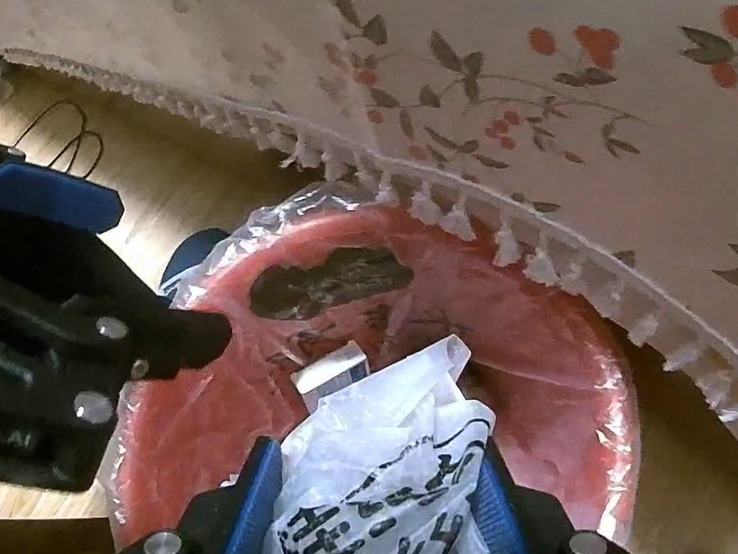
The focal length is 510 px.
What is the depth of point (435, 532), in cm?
9.1
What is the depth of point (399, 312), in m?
0.393
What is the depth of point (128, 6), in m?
0.255
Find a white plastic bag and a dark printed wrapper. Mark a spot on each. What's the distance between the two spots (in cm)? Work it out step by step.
White plastic bag: pixel (375, 537), depth ≈ 9.0 cm
Dark printed wrapper: pixel (330, 282), depth ≈ 35.3 cm
Gap across the image ≈ 7.5 cm
Depth gap = 35.3 - 9.0 = 26.3 cm
Straight-line distance = √(gap across the image² + depth gap²) = √(7.5² + 26.3²) = 27.3 cm
